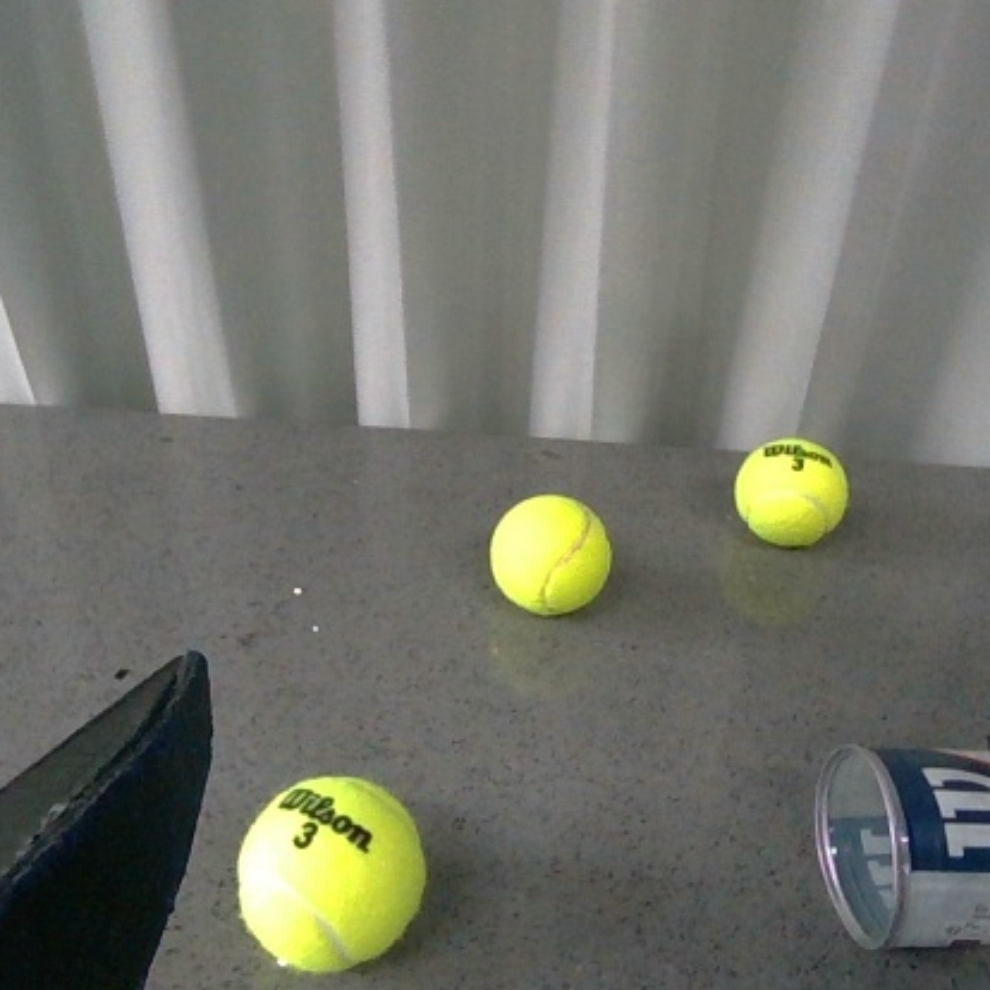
With 3.8 inches more along my pointing direction, would I still be short of the yellow ball seen at (328, 864)? Answer yes or no.
=> yes
If the gripper were to line up with the yellow ball seen at (328, 864), would it shift left or right? Answer in a sentence.
=> The lateral correction needed for the yellow ball seen at (328, 864) is to the left.
which direction should the robot hand go, and how much, to face the can seen at (919, 857) straight on
I need it in inches. Answer in a sentence.
=> For a straight-on approach to the can seen at (919, 857), shift the end effector 5.2 inches right and 7.8 inches down.
